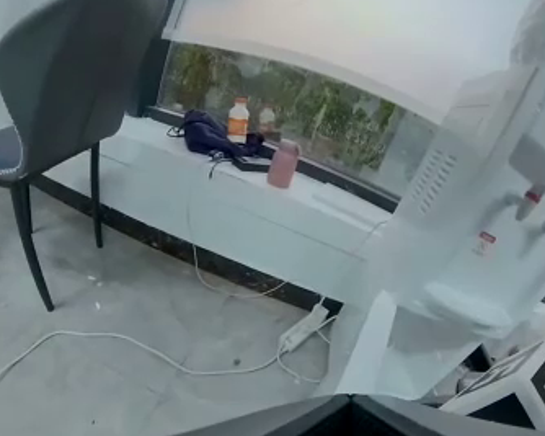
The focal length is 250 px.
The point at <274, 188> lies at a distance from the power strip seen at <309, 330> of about 45.1cm.
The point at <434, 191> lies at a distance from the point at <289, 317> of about 61.8cm.
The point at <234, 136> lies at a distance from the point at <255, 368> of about 77.4cm.
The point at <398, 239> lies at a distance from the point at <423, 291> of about 16.4cm.
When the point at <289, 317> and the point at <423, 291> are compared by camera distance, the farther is the point at <289, 317>.
